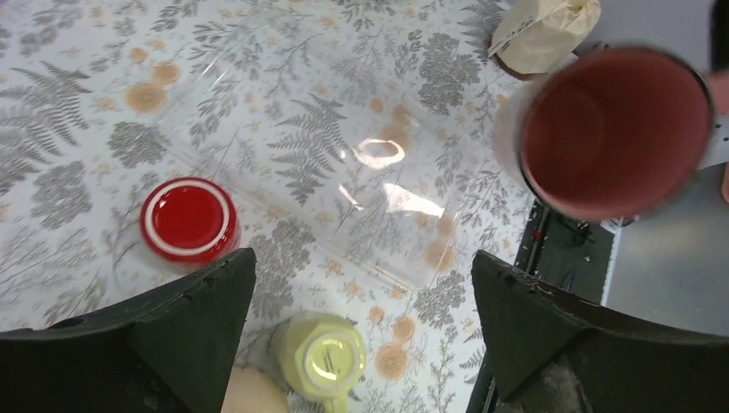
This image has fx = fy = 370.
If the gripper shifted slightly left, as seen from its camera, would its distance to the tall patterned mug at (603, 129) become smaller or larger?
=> larger
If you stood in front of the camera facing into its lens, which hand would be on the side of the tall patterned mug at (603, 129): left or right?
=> left
